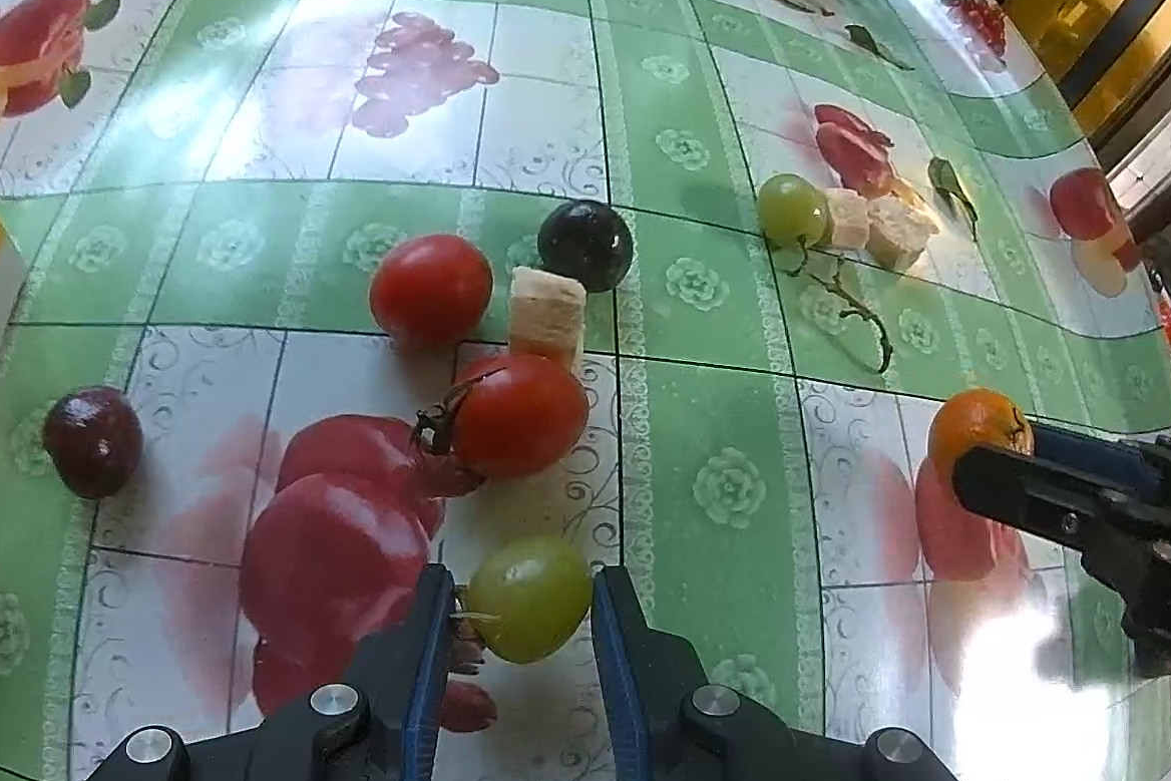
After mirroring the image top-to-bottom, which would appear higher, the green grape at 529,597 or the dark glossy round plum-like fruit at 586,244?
the green grape
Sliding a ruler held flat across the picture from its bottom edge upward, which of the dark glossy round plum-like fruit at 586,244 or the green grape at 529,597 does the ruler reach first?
the green grape
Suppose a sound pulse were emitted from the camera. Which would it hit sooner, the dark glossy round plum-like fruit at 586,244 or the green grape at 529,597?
the green grape
